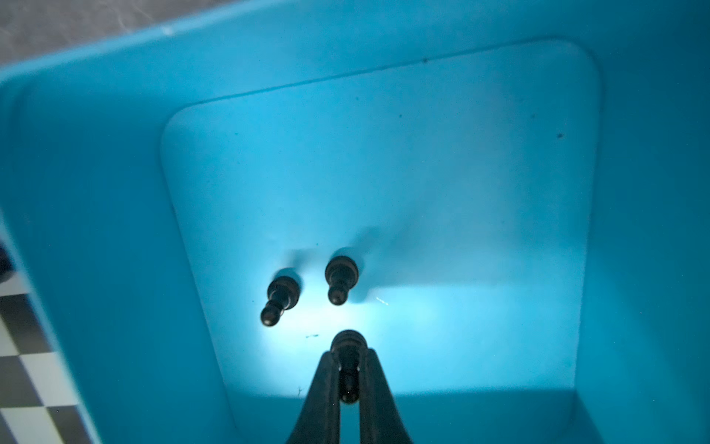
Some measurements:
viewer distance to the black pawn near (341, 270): 11 cm
